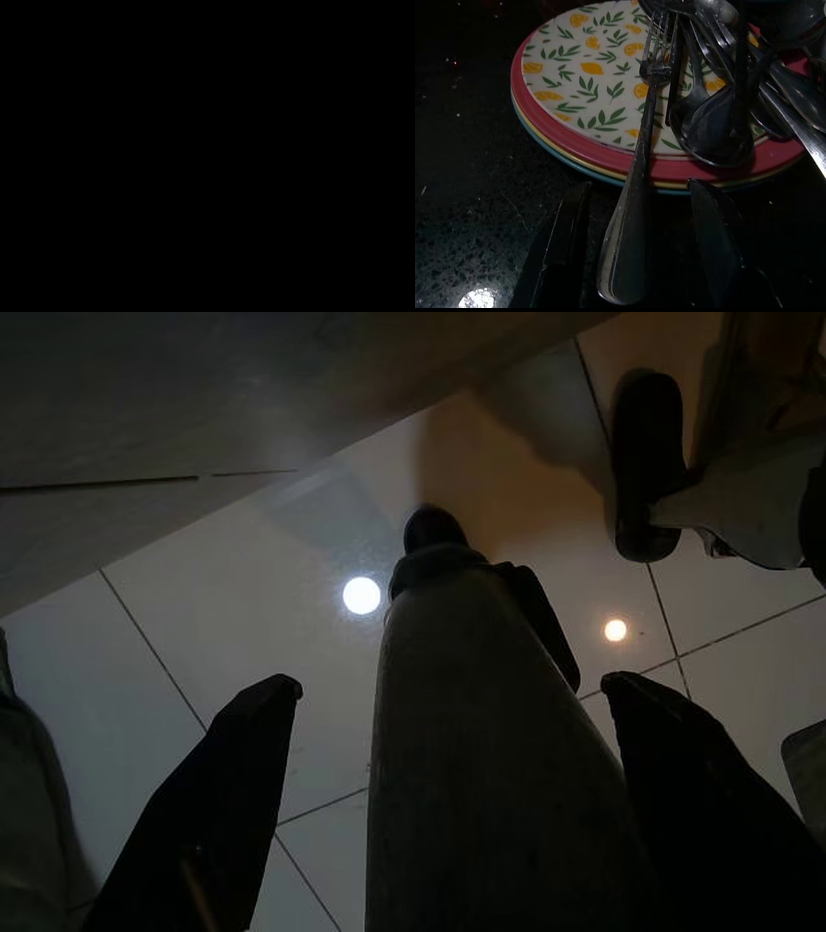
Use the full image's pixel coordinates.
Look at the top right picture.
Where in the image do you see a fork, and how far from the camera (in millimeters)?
[636, 192], 111 millimeters

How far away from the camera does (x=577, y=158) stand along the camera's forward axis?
0.141 meters

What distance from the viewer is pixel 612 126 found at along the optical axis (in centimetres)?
15.0

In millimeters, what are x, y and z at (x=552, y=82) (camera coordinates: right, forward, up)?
(-46, 176, 46)

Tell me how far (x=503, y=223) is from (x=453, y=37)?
25.6 cm

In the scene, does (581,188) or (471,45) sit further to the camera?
(471,45)

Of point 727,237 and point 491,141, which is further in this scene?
point 491,141

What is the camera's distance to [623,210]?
0.351ft

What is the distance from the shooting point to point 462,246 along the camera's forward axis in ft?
0.442

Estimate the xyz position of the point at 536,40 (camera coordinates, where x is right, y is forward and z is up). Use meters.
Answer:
(-0.066, 0.206, 0.086)

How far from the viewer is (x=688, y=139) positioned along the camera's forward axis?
13.2 cm

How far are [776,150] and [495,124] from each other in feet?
0.607

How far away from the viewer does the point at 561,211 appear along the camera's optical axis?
82 mm

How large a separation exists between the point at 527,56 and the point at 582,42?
0.045 meters

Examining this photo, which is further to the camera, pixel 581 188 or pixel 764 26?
pixel 764 26

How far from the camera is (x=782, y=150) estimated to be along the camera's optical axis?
5.61 inches

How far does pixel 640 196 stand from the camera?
11.0 cm
